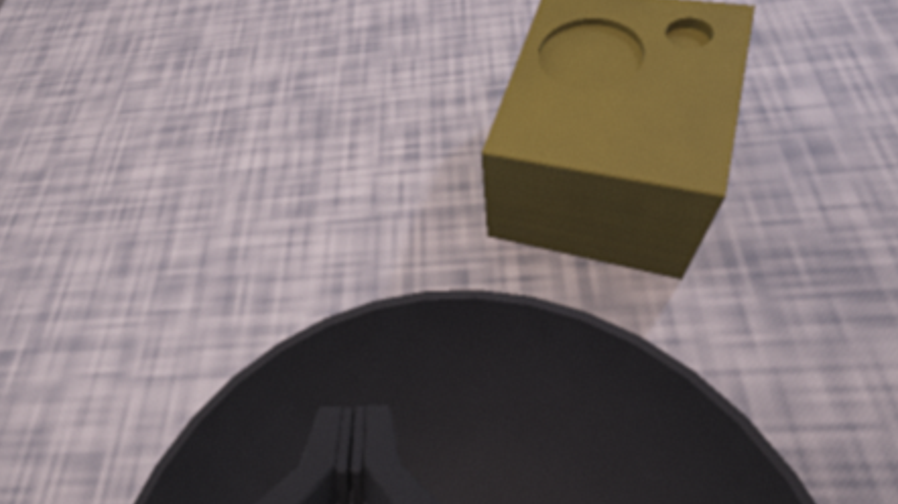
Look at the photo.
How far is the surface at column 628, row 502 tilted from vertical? Roughly 58 deg.
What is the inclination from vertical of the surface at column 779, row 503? Roughly 18 deg.
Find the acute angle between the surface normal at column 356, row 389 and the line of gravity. Roughly 47 deg.
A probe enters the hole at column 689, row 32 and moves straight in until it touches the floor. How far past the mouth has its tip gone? Roughly 4 mm.
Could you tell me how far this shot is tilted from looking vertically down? Roughly 32 deg.
